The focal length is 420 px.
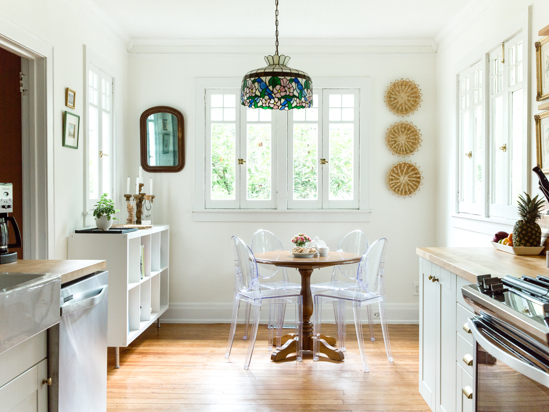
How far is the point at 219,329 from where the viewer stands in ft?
12.9

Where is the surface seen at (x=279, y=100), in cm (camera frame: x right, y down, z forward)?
(3, -63, 253)

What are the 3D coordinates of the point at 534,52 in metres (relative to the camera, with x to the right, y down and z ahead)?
(1.48, -0.87, 2.38)

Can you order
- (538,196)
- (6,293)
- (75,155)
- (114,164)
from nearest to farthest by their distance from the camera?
(6,293)
(538,196)
(75,155)
(114,164)

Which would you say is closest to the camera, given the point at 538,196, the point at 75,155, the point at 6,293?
the point at 6,293

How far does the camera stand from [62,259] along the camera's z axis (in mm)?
2896

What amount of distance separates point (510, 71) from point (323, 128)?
1.74 meters

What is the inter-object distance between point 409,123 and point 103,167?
2.81 m

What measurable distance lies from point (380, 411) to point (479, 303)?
4.48 feet

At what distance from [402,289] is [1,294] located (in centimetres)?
358

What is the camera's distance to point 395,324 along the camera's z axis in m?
4.04

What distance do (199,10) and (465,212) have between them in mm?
2690

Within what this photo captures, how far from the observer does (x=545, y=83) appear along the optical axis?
226 cm

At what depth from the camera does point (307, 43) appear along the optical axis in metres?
4.04

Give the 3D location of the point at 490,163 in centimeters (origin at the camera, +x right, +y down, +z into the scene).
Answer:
(154, -30, 299)

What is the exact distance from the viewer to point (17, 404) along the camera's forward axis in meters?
1.34

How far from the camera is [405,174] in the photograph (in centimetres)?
405

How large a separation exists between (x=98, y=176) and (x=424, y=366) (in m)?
2.79

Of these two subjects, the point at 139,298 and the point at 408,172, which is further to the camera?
the point at 408,172

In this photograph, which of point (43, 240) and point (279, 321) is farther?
point (279, 321)

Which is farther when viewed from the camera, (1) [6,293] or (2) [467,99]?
(2) [467,99]

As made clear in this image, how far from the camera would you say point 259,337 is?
3698mm

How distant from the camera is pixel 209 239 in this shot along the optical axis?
412cm
